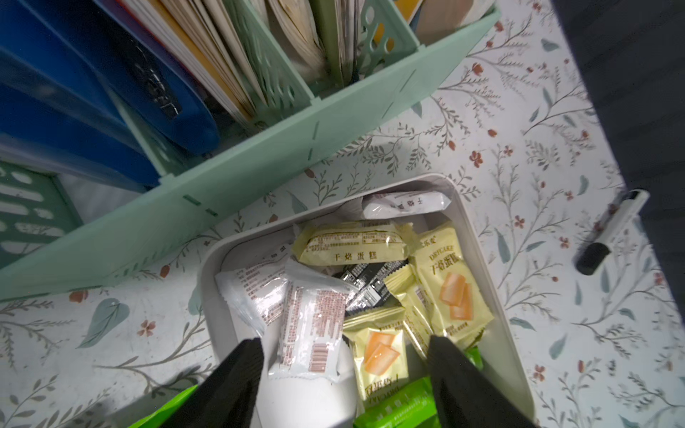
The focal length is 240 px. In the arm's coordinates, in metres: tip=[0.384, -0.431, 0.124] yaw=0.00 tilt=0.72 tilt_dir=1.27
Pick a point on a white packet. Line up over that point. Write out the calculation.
White packet: pixel (311, 333)
Going straight down, the gripper lands at: (313, 314)
Error right in the picture ≈ -0.001 m
Error up in the picture ≈ -0.013 m
Picture right, in the arm's axes = (cos(yaw), sin(yaw)) = (cos(0.00), sin(0.00)) = (1.000, 0.000)
Picture up, in the arm's axes = (-sin(yaw), cos(yaw)) = (0.000, 1.000)
Move = error right * picture right + error up * picture up = -0.001 * (1.000, 0.000) + (-0.013) * (0.000, 1.000) = (-0.001, -0.013) m
Target = tip + move = (0.384, -0.431) + (-0.001, -0.013) = (0.383, -0.444) m
Length of the move = sqrt((-0.001)^2 + (-0.013)^2) = 0.013 m
Already lined up (within 0.02 m)? 0.013 < 0.02, so yes
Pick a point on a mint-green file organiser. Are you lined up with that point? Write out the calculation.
Mint-green file organiser: pixel (259, 158)
Going straight down, the gripper lands at: (313, 314)
Error right in the picture ≈ -0.039 m
Error up in the picture ≈ 0.086 m
Picture right, in the arm's axes = (cos(yaw), sin(yaw)) = (cos(0.00), sin(0.00)) = (1.000, 0.000)
Picture up, in the arm's axes = (-sin(yaw), cos(yaw)) = (0.000, 1.000)
Move = error right * picture right + error up * picture up = -0.039 * (1.000, 0.000) + 0.086 * (0.000, 1.000) = (-0.039, 0.086) m
Target = tip + move = (0.384, -0.431) + (-0.039, 0.086) = (0.345, -0.345) m
Length of the move = sqrt((-0.039)^2 + 0.086^2) = 0.094 m
Lined up (within 0.02 m)? 0.094 >= 0.02, so no
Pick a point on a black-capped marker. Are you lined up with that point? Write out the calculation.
Black-capped marker: pixel (611, 233)
Going straight down, the gripper lands at: (313, 314)
Error right in the picture ≈ 0.338 m
Error up in the picture ≈ 0.067 m
Picture right, in the arm's axes = (cos(yaw), sin(yaw)) = (cos(0.00), sin(0.00)) = (1.000, 0.000)
Picture up, in the arm's axes = (-sin(yaw), cos(yaw)) = (0.000, 1.000)
Move = error right * picture right + error up * picture up = 0.338 * (1.000, 0.000) + 0.067 * (0.000, 1.000) = (0.338, 0.067) m
Target = tip + move = (0.384, -0.431) + (0.338, 0.067) = (0.722, -0.364) m
Length of the move = sqrt(0.338^2 + 0.067^2) = 0.345 m
Lined up (within 0.02 m)? 0.345 >= 0.02, so no
